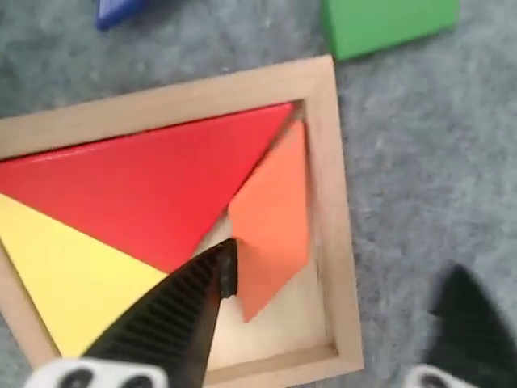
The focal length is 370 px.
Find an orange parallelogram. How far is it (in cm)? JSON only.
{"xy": [275, 226], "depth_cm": 13.4}
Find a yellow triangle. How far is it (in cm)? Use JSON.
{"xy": [73, 276], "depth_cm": 13.4}
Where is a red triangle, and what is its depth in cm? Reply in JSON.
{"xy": [146, 177], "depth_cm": 12.2}
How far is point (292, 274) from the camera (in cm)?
14.1
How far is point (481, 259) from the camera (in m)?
0.161
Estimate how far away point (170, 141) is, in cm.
11.9
